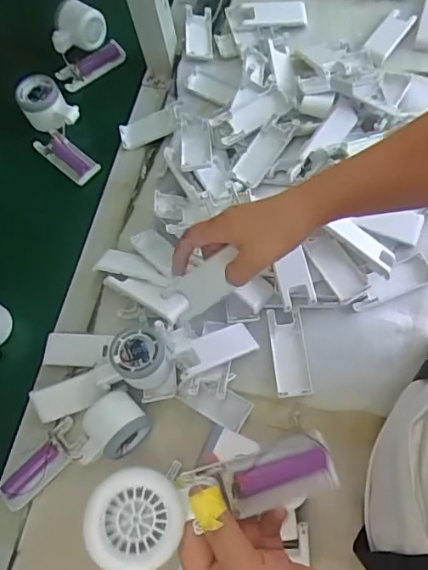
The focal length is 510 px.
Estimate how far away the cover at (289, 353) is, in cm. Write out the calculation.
Opposite edges: (282, 312), (296, 397)
True span ~ 9.9 cm
Span in the image = sqrt((296 - 282)**2 + (397 - 312)**2) = 86 px
Depth = focal length * true span / span in the image = 510 * 9.9 / 86 = 58.7 cm
